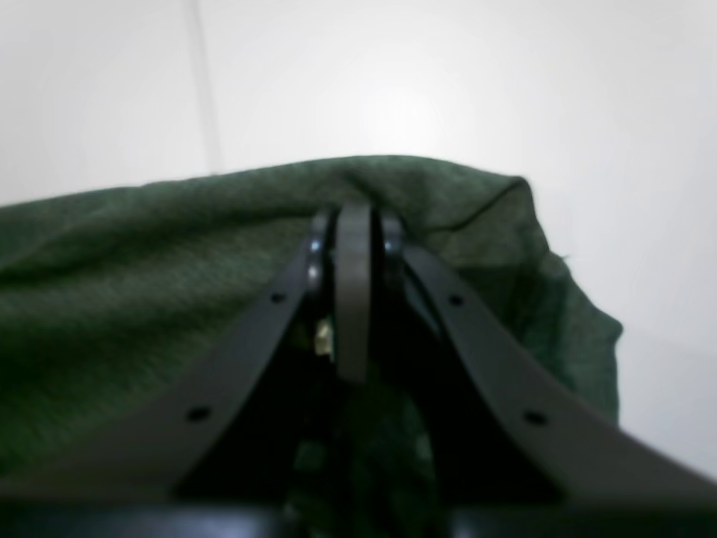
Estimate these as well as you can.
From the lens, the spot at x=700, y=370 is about 10.9 centimetres away.
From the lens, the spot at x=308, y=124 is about 12.0 centimetres away.
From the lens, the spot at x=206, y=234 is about 12.2 centimetres away.
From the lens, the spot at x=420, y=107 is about 11.5 centimetres away.
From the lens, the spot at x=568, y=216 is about 11.2 centimetres away.
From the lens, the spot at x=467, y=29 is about 11.1 centimetres away.
